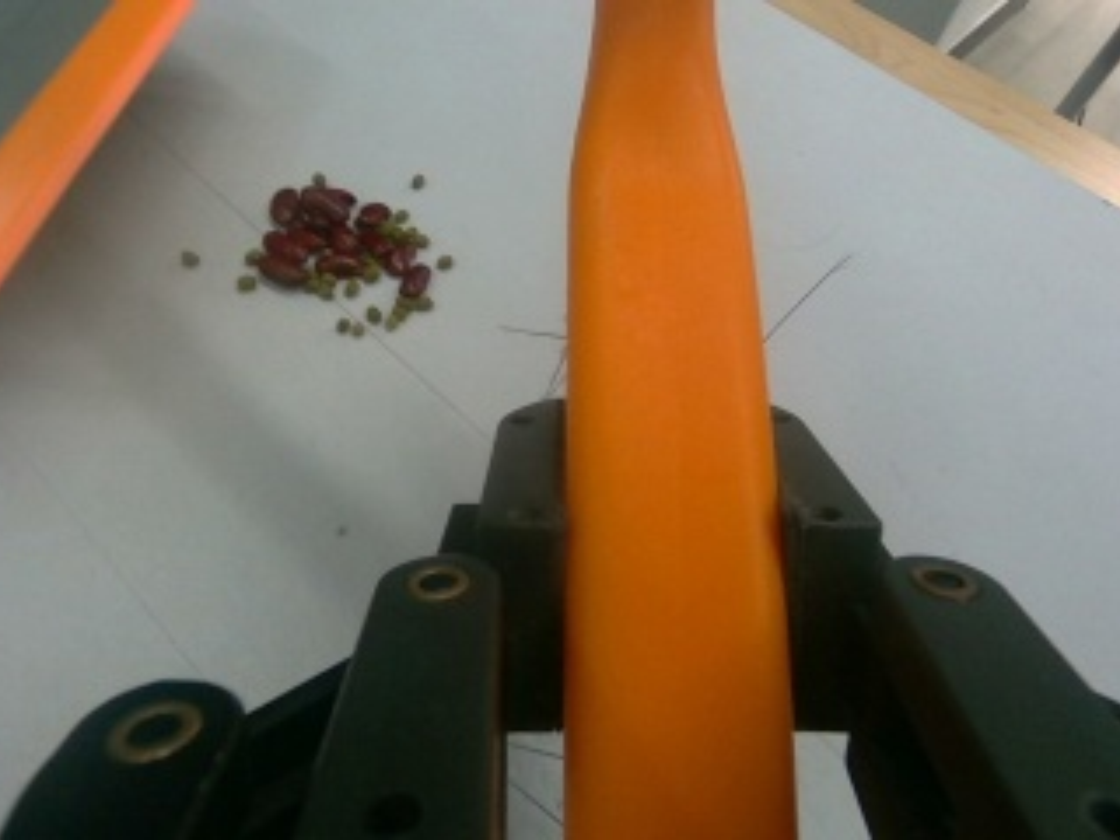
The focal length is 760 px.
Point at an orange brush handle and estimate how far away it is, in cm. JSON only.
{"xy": [677, 628], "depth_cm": 7.6}
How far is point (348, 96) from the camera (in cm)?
29.3
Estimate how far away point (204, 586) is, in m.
0.180
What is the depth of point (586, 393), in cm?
8.9
